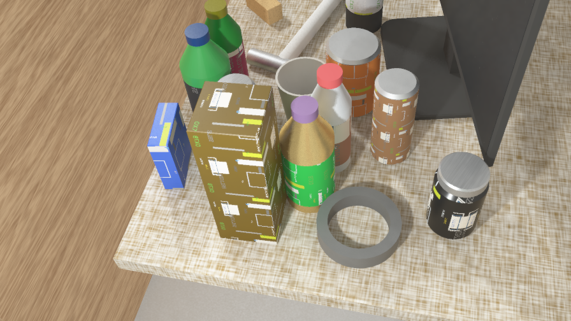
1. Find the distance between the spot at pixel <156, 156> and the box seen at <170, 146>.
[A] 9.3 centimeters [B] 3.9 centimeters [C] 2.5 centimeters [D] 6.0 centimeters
C
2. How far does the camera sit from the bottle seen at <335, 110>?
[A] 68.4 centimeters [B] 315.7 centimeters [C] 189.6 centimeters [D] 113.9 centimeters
A
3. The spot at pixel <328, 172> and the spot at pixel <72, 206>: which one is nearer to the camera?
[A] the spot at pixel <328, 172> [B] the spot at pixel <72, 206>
A
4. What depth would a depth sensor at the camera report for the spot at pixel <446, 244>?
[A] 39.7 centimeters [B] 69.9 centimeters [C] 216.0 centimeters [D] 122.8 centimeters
B
